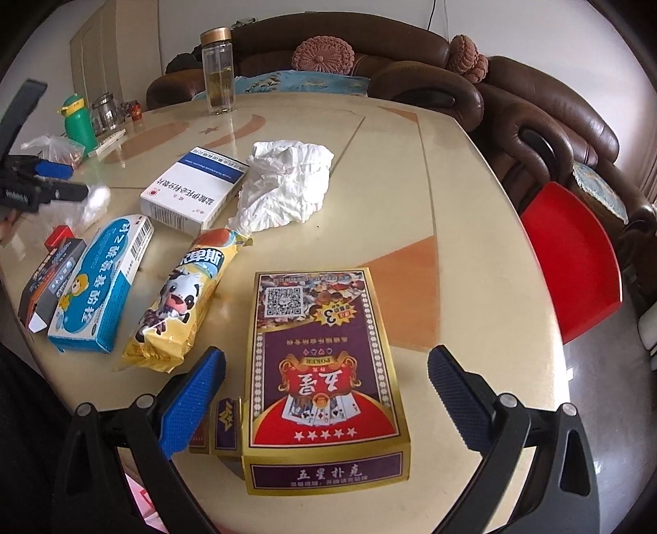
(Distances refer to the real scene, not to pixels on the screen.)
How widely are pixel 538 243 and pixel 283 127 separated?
0.478m

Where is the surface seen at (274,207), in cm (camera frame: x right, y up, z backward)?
(-3.5, 4.8, -16.6)

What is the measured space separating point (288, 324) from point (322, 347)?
0.018m

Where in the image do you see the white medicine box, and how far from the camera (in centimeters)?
(192, 190), 16.5 centimeters

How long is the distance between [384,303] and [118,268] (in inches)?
6.72

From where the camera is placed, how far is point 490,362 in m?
0.118

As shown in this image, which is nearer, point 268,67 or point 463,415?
point 463,415

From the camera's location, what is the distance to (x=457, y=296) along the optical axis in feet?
0.484

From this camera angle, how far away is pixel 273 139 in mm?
303

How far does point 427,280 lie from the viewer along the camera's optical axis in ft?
0.508

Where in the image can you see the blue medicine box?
(102, 283)

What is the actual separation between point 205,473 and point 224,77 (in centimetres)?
60.8

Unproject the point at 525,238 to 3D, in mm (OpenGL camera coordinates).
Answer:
(203, 40, -195)

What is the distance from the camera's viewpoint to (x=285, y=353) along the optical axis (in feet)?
0.320

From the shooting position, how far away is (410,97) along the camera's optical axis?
2.592ft

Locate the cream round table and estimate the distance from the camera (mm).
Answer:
(472, 229), 194 mm

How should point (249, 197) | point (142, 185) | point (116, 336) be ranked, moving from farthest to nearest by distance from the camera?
point (142, 185) → point (249, 197) → point (116, 336)

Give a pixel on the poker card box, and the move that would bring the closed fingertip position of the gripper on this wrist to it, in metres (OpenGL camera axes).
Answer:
(324, 357), offset (-0.002, 0.005, 0.032)

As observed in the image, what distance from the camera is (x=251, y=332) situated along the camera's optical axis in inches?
4.10

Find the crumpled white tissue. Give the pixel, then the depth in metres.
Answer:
[287,185], 0.162 metres

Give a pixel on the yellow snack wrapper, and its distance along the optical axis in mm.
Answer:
(180, 304), 103 mm

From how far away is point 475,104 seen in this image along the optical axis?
0.695m

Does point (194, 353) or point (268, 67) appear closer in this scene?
point (194, 353)
